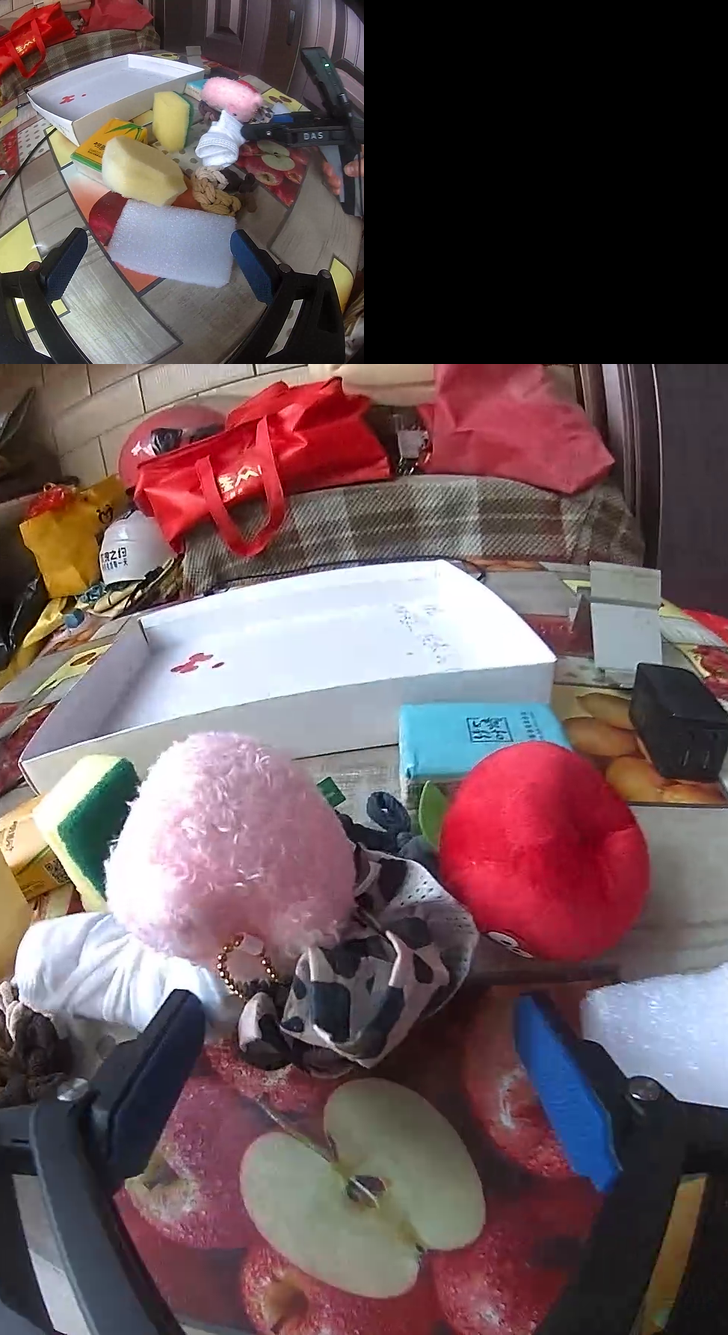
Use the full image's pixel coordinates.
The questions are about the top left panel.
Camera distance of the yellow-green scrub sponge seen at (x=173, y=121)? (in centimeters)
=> I'd say 16.0 cm.
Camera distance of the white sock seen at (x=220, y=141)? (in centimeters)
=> I'd say 14.6 cm.
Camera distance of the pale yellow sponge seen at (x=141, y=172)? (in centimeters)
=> I'd say 12.0 cm.
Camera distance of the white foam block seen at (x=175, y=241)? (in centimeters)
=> I'd say 11.9 cm.
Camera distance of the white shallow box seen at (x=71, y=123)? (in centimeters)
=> I'd say 15.6 cm.
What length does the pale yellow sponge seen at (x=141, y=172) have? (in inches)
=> 2.6 in or so.
